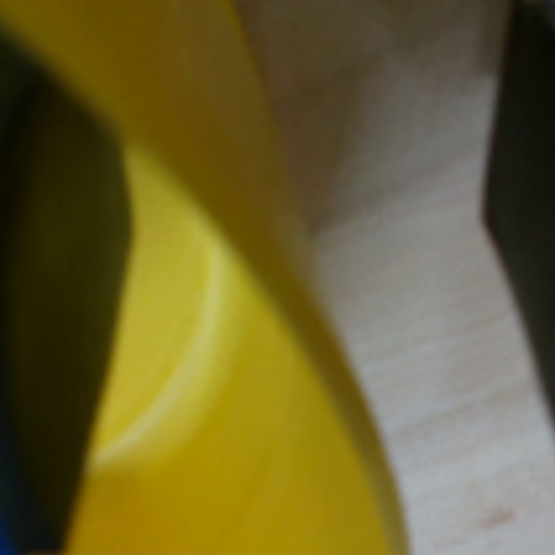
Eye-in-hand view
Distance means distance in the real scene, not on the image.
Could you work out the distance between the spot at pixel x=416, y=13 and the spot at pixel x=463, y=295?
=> ~1.7in.
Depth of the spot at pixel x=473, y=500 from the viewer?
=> ~5.9in.
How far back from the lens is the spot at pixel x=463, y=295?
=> ~4.6in.
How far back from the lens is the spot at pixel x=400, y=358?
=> ~4.9in.
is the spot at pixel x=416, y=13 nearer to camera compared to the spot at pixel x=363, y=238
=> Yep.
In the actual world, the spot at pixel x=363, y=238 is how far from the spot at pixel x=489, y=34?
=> ~1.2in.
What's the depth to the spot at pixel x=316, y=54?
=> ~3.5in.
